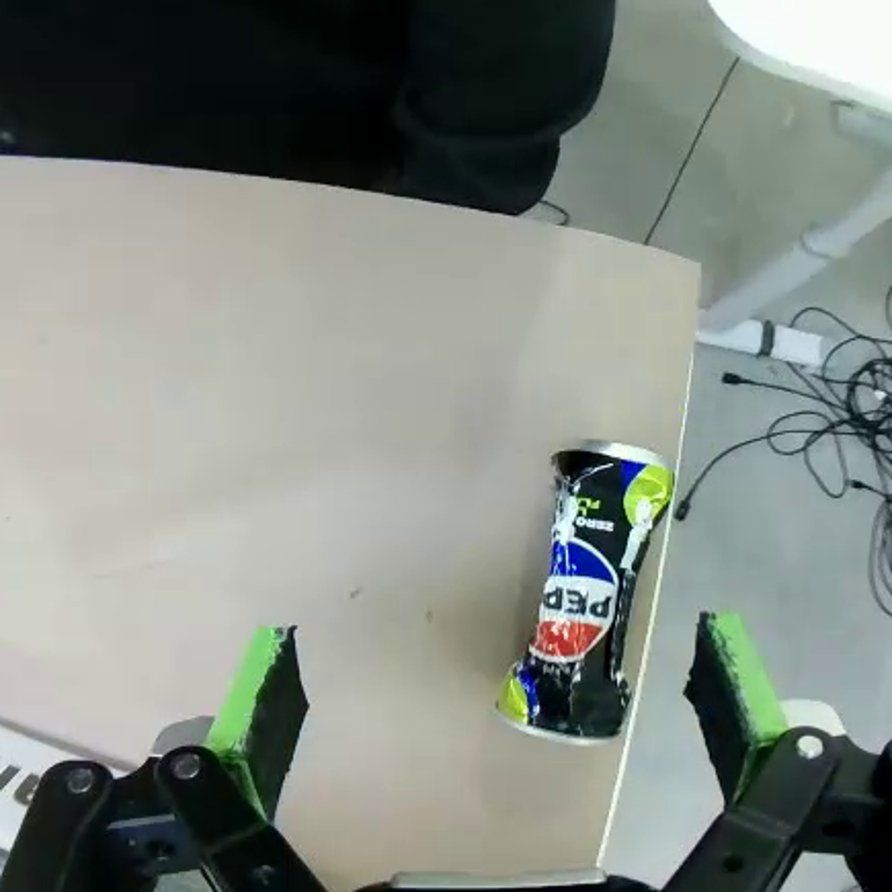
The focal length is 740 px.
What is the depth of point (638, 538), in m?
0.272
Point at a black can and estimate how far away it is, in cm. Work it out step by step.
Position in the image: (566, 692)
Opposite edges: (556, 736), (621, 446)
Size in pixels = √((621 − 556)² + (736 − 446)²) = 297 px
Physical size ≈ 11.1 cm
Depth = focal length × physical size / size in pixels = 740 × 11.1 / 297 = 27.7 cm
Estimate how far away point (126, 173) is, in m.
0.330
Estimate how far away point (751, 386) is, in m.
1.225
